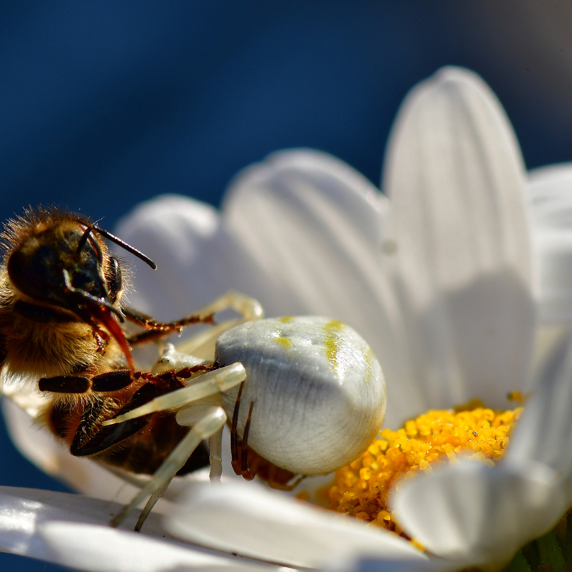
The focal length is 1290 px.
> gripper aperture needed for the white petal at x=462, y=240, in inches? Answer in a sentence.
The span of the white petal at x=462, y=240 from edge to edge is 0.2 inches.
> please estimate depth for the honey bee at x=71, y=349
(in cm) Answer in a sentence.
Measured from the camera, the honey bee at x=71, y=349 is 4.2 centimeters away.
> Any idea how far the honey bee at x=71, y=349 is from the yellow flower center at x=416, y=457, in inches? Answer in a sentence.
The honey bee at x=71, y=349 and the yellow flower center at x=416, y=457 are 0.5 inches apart.
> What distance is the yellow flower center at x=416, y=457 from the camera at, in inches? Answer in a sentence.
From where the picture was taken, the yellow flower center at x=416, y=457 is about 1.6 inches away.
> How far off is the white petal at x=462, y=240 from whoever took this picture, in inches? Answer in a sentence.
From the lens, the white petal at x=462, y=240 is about 1.9 inches away.
